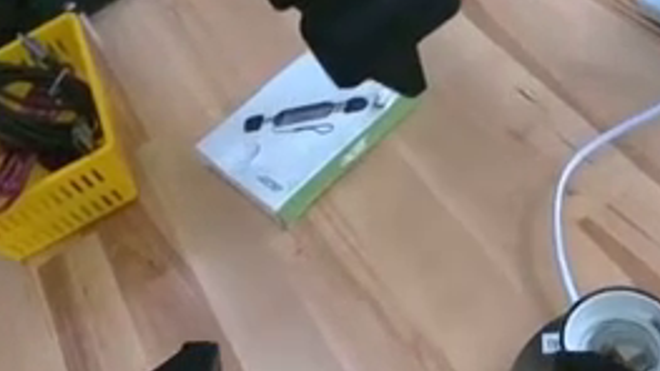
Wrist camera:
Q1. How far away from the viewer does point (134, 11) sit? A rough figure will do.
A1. 26 inches

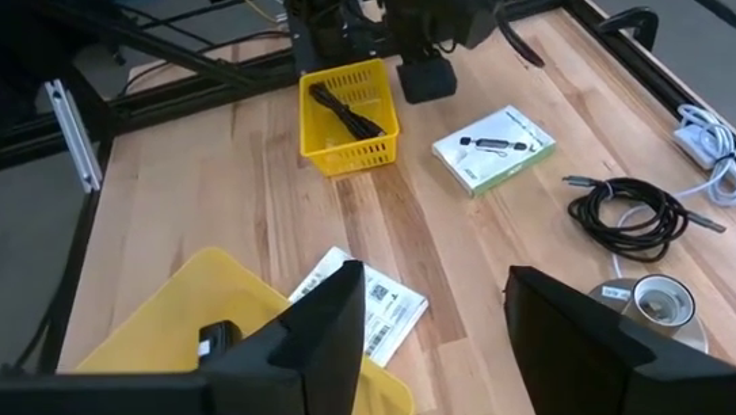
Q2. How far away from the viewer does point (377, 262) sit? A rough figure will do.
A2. 18 inches

